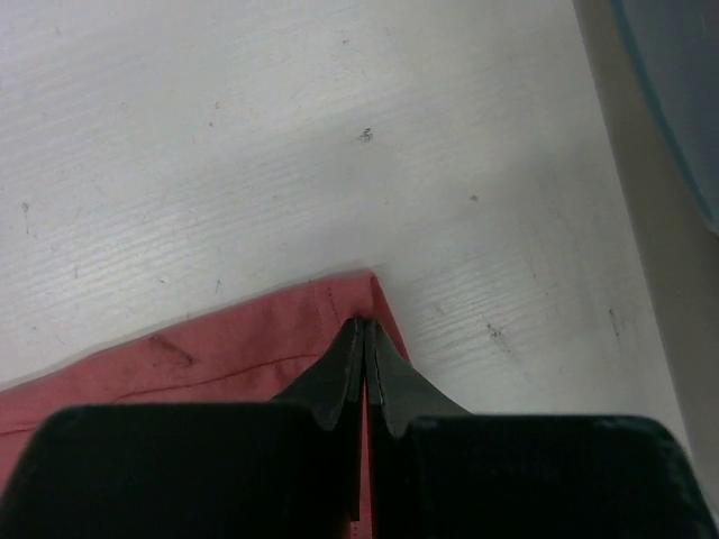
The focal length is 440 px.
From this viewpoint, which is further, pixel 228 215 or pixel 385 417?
pixel 228 215

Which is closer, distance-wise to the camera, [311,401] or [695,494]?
[695,494]

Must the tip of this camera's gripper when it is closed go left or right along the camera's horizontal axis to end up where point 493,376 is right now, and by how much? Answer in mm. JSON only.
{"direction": "right", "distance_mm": 47}

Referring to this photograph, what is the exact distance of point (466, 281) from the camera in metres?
0.152

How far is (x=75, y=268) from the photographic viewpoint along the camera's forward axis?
148 mm

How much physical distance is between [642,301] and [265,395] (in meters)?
0.135

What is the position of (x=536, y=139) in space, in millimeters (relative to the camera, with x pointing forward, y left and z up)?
(142, -54, 44)

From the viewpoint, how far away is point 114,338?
0.503ft

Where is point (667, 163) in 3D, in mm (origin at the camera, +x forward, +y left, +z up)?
(144, -99, 37)

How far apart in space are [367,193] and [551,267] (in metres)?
0.068

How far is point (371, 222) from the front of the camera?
0.147 m

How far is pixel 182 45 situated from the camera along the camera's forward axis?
0.440ft

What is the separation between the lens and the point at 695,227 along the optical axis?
0.148 metres

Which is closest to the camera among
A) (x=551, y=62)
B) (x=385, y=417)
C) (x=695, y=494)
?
(x=695, y=494)

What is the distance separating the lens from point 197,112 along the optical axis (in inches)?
5.46

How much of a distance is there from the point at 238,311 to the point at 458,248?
78 millimetres

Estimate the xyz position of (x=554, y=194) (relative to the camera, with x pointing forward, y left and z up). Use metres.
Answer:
(0.147, -0.062, 0.027)

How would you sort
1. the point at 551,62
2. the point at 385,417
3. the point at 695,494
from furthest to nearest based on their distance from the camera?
the point at 551,62, the point at 385,417, the point at 695,494

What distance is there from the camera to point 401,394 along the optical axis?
8.6 cm

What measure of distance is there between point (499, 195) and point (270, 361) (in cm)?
9.6

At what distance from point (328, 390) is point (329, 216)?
0.073 m

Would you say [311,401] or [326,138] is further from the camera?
[326,138]

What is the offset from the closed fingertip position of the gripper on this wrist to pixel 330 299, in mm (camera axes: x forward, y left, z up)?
(1, 11, 10)

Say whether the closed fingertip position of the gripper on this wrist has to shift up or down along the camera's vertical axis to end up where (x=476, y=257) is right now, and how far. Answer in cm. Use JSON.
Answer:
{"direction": "up", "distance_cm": 2.4}

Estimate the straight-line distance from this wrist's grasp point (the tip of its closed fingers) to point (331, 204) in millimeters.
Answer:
43

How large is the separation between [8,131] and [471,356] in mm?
169

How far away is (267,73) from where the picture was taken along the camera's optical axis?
13.7 cm
